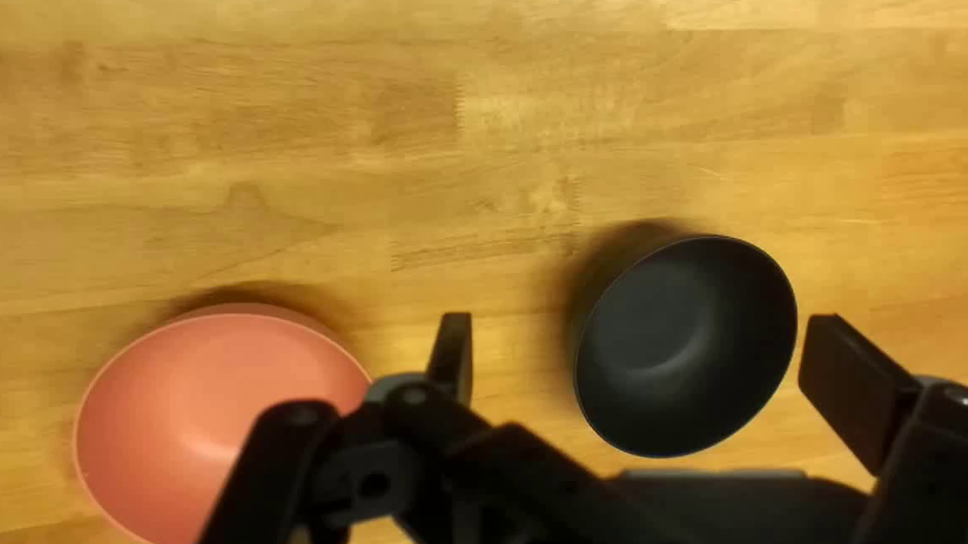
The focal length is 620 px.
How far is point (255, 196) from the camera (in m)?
0.39
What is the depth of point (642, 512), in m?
0.08
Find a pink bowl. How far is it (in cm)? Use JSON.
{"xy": [240, 357], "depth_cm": 41.8}
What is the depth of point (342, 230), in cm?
40.7
